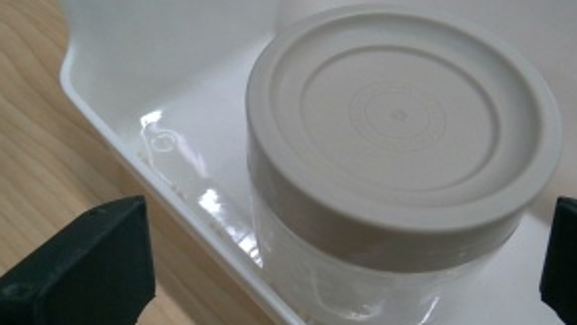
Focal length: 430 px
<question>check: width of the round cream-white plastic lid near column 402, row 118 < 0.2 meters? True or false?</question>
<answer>true</answer>
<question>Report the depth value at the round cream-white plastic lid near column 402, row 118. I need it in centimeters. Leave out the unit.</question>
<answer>11.2</answer>
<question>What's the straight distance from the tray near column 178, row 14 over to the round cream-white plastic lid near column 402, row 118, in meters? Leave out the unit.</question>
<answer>0.140</answer>
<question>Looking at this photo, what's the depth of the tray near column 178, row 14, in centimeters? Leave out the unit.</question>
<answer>20.3</answer>
